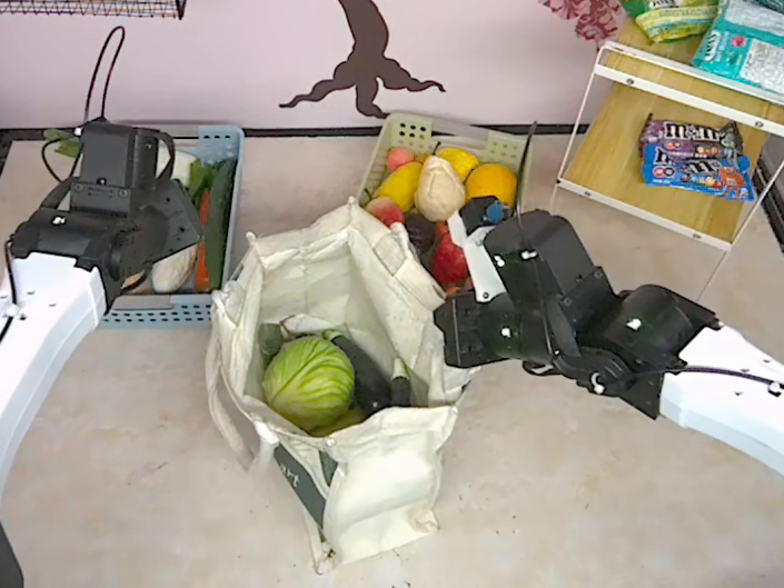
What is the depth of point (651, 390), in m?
0.55
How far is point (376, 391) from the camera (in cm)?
88.5
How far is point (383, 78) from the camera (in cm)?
121.4
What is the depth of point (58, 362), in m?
0.54
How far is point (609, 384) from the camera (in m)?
0.56
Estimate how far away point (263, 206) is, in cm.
115.1
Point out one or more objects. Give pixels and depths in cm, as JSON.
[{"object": "beige pear", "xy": [439, 190], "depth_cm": 104.9}, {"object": "green plastic fruit basket", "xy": [484, 141], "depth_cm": 112.8}, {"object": "yellow banana", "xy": [399, 187], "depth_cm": 109.6}, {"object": "white wooden shelf rack", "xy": [658, 133], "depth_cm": 98.3}]
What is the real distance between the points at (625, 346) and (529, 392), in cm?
43.7
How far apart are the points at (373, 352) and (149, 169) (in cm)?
40.0
